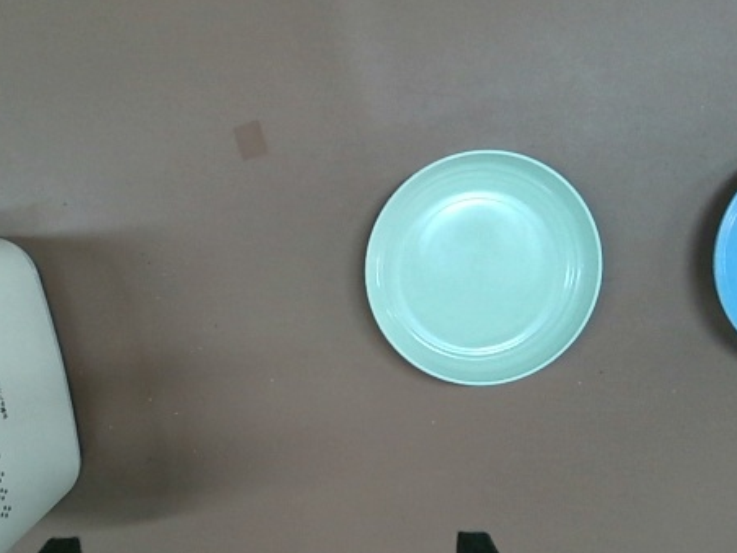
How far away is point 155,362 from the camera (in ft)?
1.843

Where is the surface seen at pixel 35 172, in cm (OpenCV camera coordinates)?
(-29.7, -9.3, 54.2)

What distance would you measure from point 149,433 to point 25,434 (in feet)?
0.416

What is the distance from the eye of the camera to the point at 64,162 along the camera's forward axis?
54.3 centimetres

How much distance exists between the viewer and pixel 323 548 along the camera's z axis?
0.584 meters

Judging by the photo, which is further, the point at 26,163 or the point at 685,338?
the point at 685,338

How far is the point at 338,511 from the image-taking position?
1.907 feet

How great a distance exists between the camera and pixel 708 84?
22.12 inches

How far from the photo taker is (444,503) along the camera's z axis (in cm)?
58.5

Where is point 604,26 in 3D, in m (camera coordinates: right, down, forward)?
(0.195, -0.207, 0.555)

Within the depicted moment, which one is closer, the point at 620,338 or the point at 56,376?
the point at 56,376

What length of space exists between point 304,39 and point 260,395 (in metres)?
0.314

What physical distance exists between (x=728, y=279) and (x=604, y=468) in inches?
7.71

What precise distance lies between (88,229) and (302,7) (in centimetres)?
26.8

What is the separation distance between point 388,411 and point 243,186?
24.0 centimetres

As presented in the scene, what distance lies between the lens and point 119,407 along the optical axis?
564mm

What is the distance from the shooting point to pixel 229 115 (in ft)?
1.792

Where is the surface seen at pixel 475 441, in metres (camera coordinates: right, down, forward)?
(0.097, 0.151, 0.580)

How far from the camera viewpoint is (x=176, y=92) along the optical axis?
0.543m

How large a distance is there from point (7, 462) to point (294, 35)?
16.11 inches
